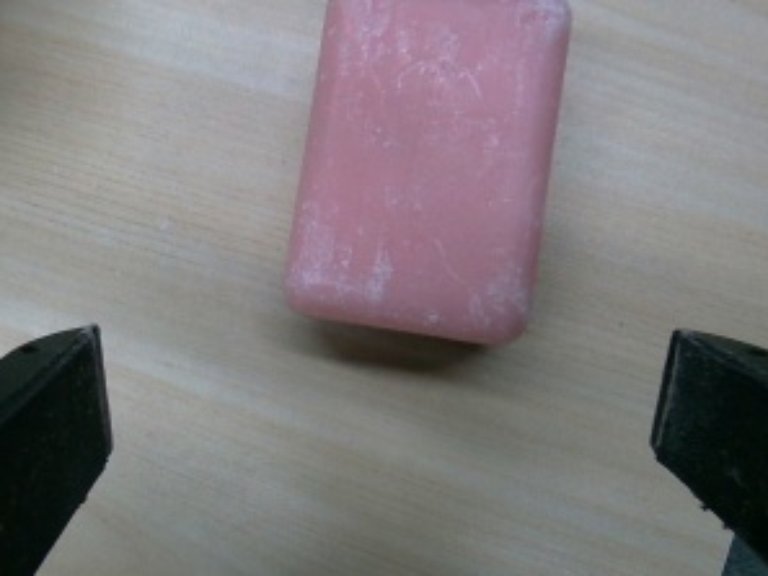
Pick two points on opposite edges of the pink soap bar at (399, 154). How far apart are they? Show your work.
Actual size ≈ 4.9 cm
Endpoints: (308, 141), (546, 175)
Apparent size = √((546 − 308)² + (175 − 141)²) = 240 px
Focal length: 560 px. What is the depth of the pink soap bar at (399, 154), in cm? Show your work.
Depth = focal length × actual size / apparent size = 560 × 4.9 / 240 = 11.4 cm
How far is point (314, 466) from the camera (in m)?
0.145
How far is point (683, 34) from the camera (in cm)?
14.0
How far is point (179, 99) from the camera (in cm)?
15.1
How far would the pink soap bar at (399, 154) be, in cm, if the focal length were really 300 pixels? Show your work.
Depth = focal length × actual size / apparent size = 300 × 4.9 / 240 = 6.1 cm
